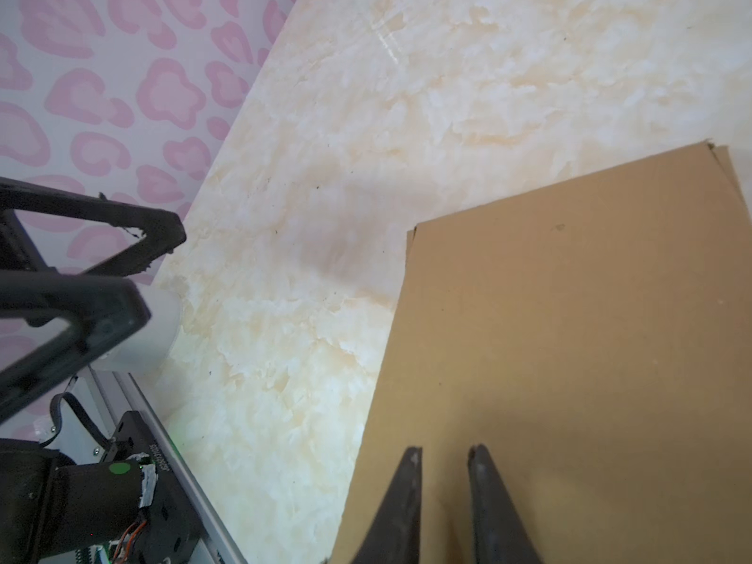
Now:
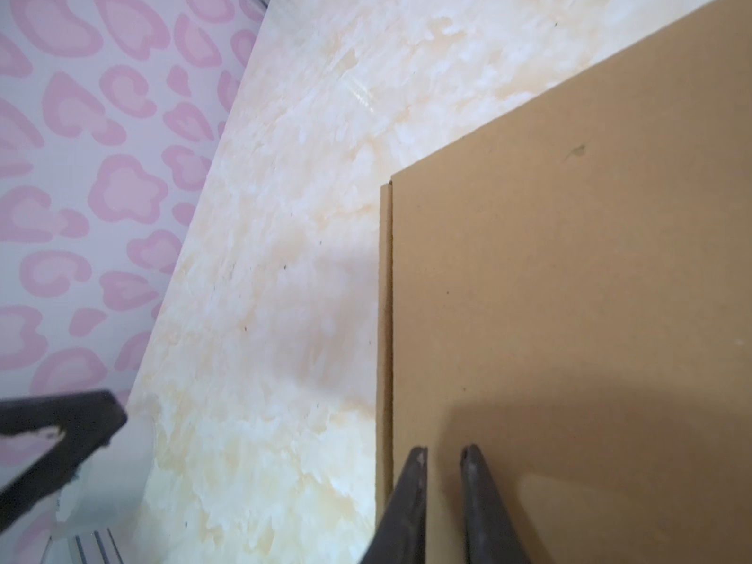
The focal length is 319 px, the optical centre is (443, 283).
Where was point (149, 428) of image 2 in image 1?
[176, 302]
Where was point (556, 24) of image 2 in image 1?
[565, 39]
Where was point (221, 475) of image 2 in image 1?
[245, 339]
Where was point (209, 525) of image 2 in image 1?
[232, 373]
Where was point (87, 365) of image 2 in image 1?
[116, 244]
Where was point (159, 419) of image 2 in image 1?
[186, 296]
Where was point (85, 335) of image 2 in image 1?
hidden
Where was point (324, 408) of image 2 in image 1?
[340, 294]
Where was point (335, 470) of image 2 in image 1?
[344, 336]
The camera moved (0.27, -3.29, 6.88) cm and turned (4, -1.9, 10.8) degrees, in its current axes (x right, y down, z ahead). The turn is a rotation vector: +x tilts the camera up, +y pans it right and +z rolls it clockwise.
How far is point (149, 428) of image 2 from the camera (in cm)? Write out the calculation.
Match in image 1: (176, 302)
Lens distortion: small, but non-square pixels can throw off triangulation
Estimated depth ≈ 33.5 cm
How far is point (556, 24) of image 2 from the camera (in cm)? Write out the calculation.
Match in image 1: (565, 39)
Lens distortion: small, but non-square pixels can throw off triangulation
Estimated depth ≈ 18.5 cm
